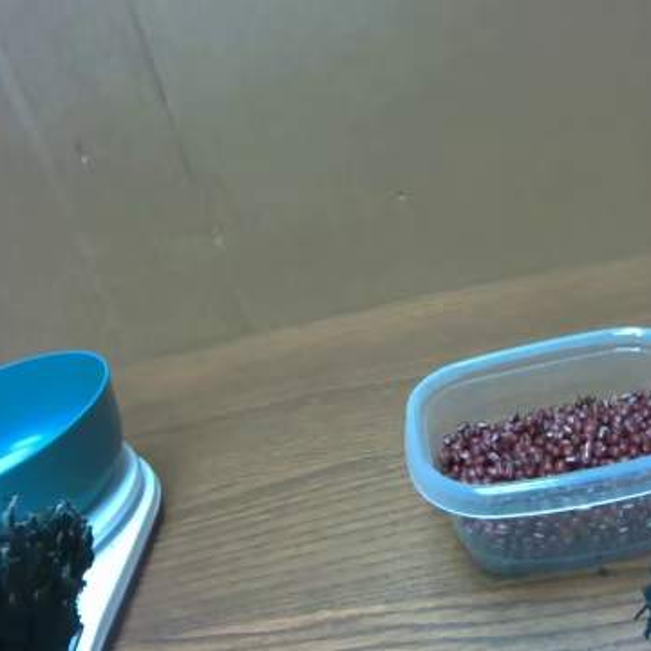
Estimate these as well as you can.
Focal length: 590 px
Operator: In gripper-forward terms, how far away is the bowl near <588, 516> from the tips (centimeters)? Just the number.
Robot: 13.0
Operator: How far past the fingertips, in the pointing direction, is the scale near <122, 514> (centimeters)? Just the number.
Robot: 20.8
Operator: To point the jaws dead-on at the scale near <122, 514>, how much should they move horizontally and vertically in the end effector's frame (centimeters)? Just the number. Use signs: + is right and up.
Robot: [-16.2, -18.8]
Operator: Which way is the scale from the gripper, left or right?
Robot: left
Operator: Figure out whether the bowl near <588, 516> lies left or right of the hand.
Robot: right
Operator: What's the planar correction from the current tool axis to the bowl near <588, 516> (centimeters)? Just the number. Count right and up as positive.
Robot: [9.2, -11.6]
